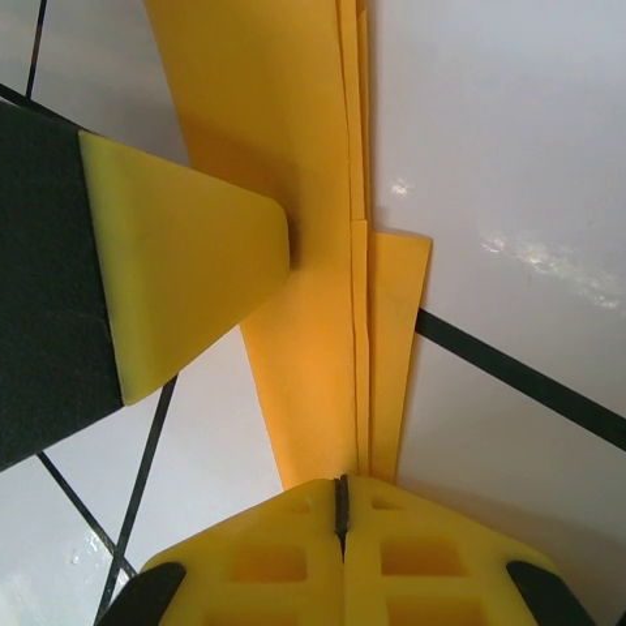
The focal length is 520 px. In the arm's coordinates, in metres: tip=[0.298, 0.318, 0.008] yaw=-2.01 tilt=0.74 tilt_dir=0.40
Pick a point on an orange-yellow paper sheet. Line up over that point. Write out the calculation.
Orange-yellow paper sheet: at (269, 74)
Going straight down, the gripper lands at: (353, 503)
Offset right in the image ≈ -0.011 m
Offset up in the image ≈ 0.081 m
Image right, in the arm's axes = (cos(yaw), sin(yaw)) = (cos(-2.01), sin(-2.01)) = (-0.425, -0.905)
Image up, in the arm's axes = (-sin(yaw), cos(yaw)) = (0.905, -0.425)
Move = offset right × image right + offset up × image up = -0.011 × (-0.425, -0.905) + 0.081 × (0.905, -0.425) = (0.078, -0.024) m
Target = tip + move = (0.298, 0.318) + (0.078, -0.024) = (0.376, 0.294) m
Distance to move = √(0.078² + (-0.024)²) = 0.082 m
Lined up to begin with (within 0.02 m)? 0.082 ≥ 0.02, so no
